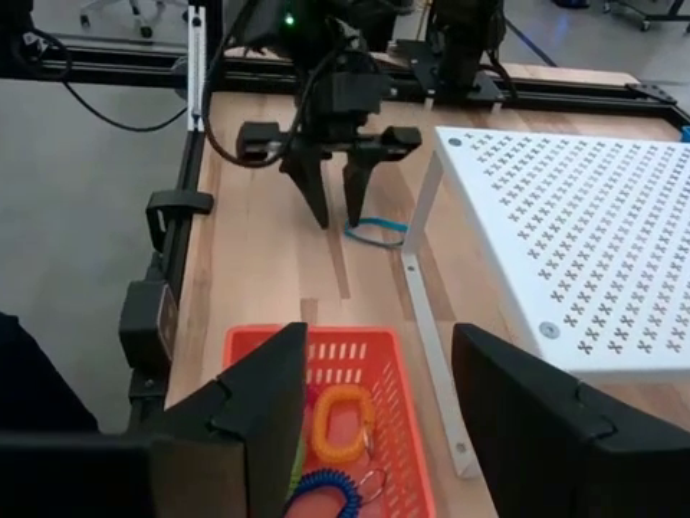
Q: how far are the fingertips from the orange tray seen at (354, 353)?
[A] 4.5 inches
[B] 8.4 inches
[B]
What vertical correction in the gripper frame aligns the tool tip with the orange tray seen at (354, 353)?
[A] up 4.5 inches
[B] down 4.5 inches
[B]
